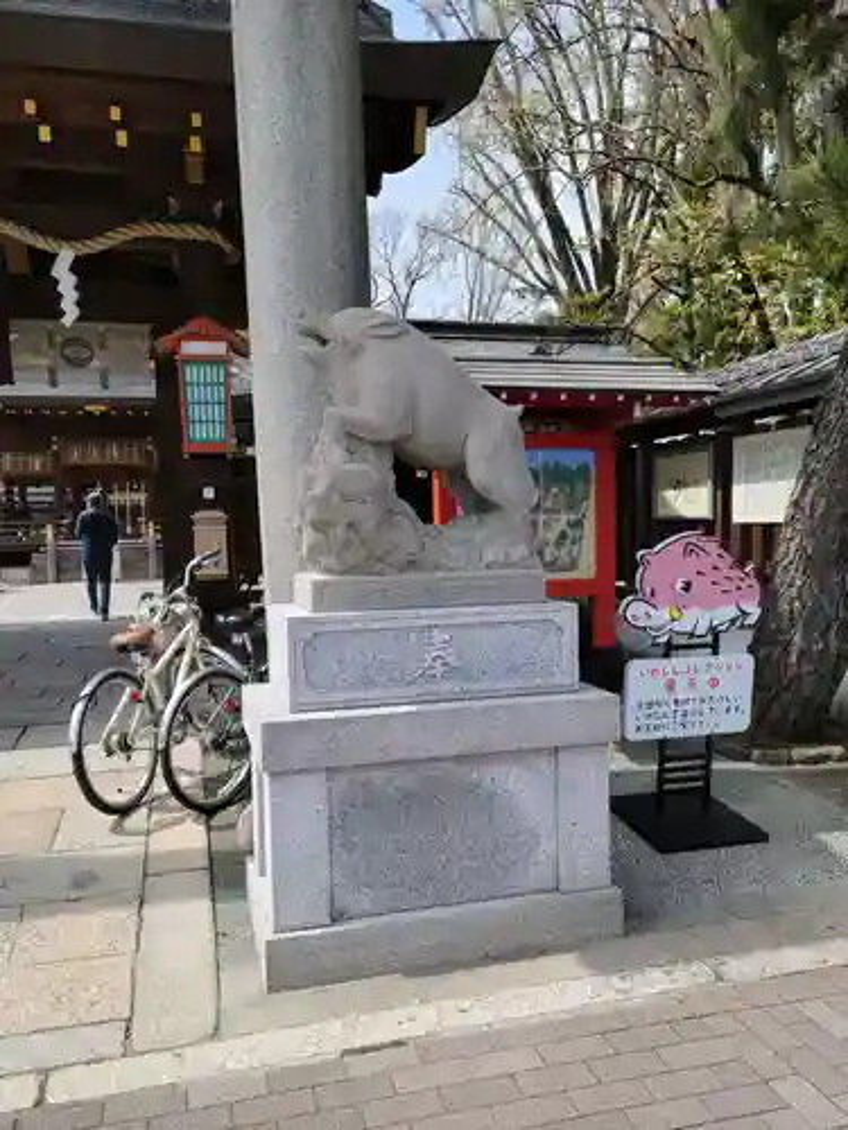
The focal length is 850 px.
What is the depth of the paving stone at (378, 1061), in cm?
287.5
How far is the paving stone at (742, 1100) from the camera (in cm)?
264.1
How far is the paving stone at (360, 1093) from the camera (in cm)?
272.5
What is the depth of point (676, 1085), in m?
2.729
